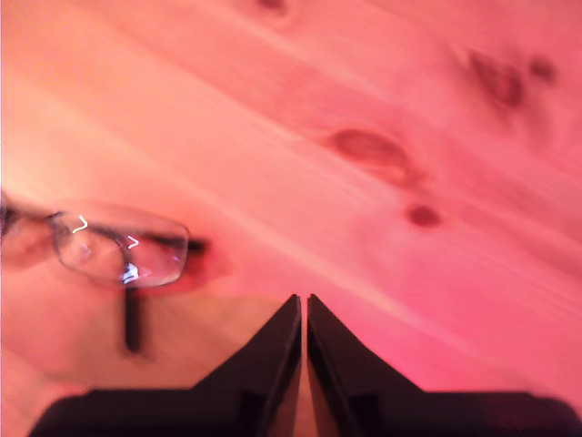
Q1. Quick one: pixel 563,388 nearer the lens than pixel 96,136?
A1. yes

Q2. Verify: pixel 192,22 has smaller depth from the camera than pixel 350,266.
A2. no

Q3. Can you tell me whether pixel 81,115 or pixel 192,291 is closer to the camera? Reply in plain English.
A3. The nearer one is pixel 192,291.

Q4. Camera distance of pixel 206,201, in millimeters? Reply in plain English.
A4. That's 182 mm.

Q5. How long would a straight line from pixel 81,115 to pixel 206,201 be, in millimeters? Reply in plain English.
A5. It comes to 75 mm.

